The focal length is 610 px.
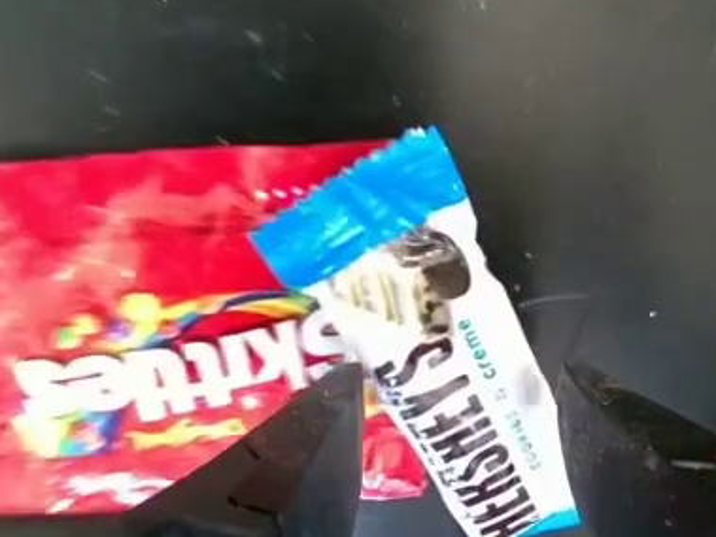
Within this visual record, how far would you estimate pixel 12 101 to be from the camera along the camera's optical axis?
101 mm

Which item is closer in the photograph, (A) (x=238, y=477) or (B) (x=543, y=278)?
(A) (x=238, y=477)

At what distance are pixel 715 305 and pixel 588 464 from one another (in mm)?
50

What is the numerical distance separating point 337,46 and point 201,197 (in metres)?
0.032

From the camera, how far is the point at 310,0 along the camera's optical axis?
0.096 meters

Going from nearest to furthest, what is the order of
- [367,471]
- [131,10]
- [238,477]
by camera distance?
1. [238,477]
2. [131,10]
3. [367,471]

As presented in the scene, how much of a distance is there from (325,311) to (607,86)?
0.060 metres

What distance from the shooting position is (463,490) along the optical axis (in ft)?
0.388

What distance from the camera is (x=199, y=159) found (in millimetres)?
97

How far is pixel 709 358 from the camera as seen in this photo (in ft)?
0.392

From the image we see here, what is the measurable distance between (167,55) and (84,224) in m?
0.029

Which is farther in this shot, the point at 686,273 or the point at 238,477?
the point at 686,273

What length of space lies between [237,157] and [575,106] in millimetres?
56

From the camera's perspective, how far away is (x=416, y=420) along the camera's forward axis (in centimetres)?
11.1

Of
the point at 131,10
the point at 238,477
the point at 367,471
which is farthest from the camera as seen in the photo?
the point at 367,471

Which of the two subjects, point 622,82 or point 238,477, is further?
point 622,82

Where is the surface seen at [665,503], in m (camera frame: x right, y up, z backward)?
(0.036, -0.027, -0.067)

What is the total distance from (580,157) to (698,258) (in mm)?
32

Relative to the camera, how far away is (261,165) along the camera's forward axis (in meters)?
0.098

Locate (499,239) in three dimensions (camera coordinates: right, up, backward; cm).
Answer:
(2.6, 0.5, -10.9)

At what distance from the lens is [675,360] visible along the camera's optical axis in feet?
0.391

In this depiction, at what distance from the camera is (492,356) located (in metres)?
0.107

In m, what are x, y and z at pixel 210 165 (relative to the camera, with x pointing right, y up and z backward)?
(-0.023, 0.016, -0.097)
